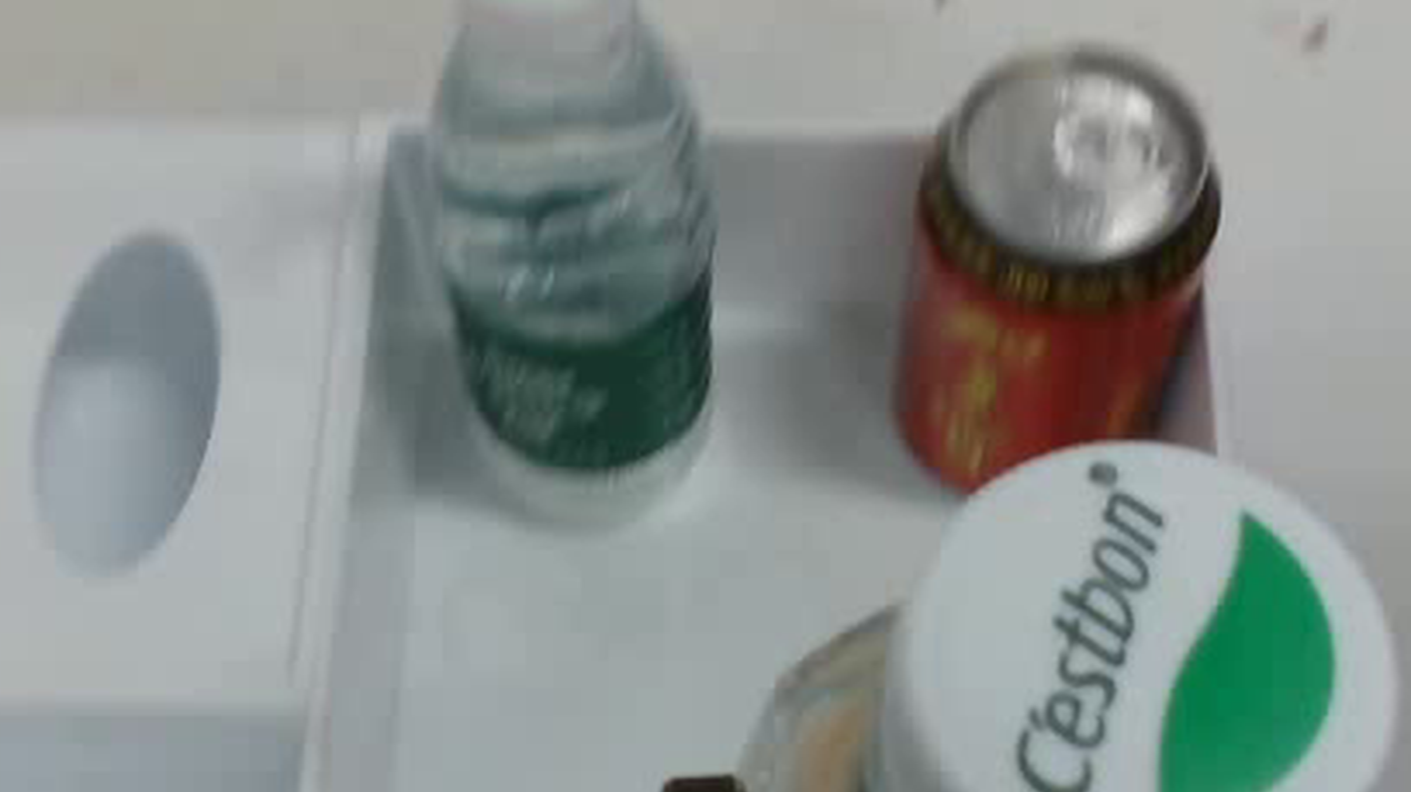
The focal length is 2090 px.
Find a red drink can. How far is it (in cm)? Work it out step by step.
Position in the image: (1066, 191)
Opposite edges: (915, 255), (1197, 286)
Span in pixels = √((1197 − 915)² + (286 − 255)²) = 284 px
Real span ≈ 6.0 cm
Distance = focal length × real span ÷ span in pixels = 2090 × 6.0 ÷ 284 = 44.2 cm
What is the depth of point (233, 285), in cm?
47.6
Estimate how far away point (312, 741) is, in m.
0.430
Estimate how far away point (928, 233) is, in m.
0.450
